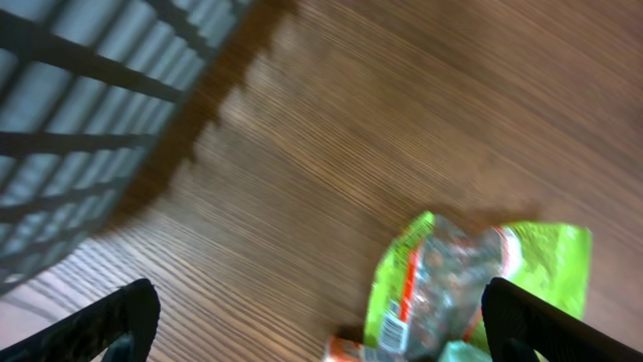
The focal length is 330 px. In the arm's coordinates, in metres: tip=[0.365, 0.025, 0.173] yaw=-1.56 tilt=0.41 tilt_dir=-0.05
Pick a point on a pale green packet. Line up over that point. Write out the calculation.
Pale green packet: at (550, 264)
Spot straight below the gripper: (315, 211)
Offset right in the picture ≈ 0.190 m
Offset up in the picture ≈ -0.040 m
Picture right, in the arm's axes = (cos(yaw), sin(yaw)) = (cos(-1.56), sin(-1.56)) = (0.011, -1.000)
Picture up, in the arm's axes = (-sin(yaw), cos(yaw)) = (1.000, 0.011)
Move = offset right · picture right + offset up · picture up = 0.190 · (0.011, -1.000) + (-0.040) · (1.000, 0.011) = (-0.038, -0.190) m
Goal = tip + move = (0.365, 0.025) + (-0.038, -0.190) = (0.327, -0.165) m
Distance to move = √((-0.038)² + (-0.190)²) = 0.194 m
Lined up to begin with (within 0.02 m)? 0.194 ≥ 0.02, so no
